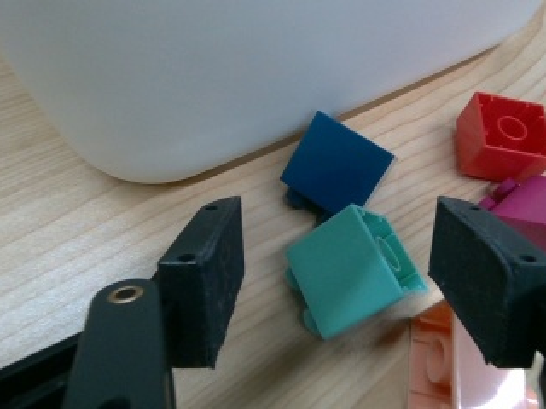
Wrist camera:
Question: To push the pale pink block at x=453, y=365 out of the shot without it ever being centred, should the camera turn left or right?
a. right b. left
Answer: b

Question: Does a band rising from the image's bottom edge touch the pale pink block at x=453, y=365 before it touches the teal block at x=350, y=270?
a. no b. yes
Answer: b

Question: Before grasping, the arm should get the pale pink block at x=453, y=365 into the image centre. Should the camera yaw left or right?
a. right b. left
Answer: a

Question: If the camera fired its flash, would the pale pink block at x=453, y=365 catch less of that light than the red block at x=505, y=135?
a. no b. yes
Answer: a

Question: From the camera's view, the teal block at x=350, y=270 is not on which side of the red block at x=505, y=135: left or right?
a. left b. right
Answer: b

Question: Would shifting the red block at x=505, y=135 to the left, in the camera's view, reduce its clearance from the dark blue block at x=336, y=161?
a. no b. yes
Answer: b

